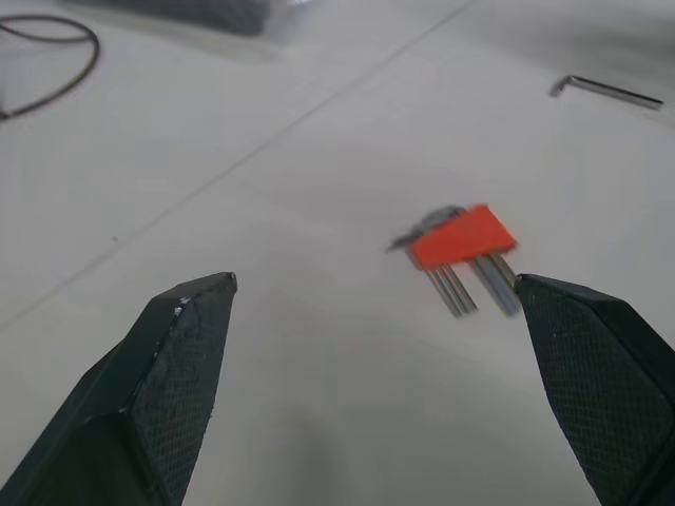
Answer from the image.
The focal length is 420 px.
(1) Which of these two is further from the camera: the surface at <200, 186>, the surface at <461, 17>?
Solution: the surface at <461, 17>
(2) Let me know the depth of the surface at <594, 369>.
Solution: 72 mm
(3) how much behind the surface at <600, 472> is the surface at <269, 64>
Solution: 253 mm
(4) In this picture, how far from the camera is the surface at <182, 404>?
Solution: 70 mm
